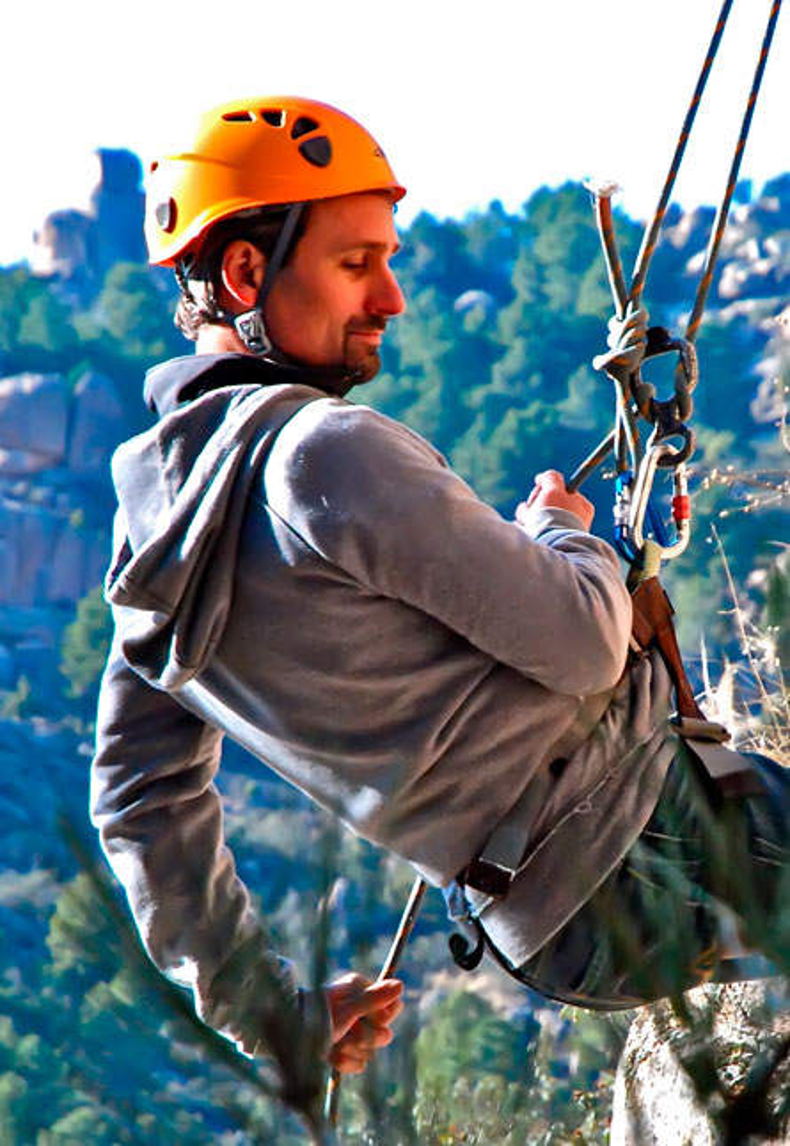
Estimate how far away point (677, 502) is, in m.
7.035
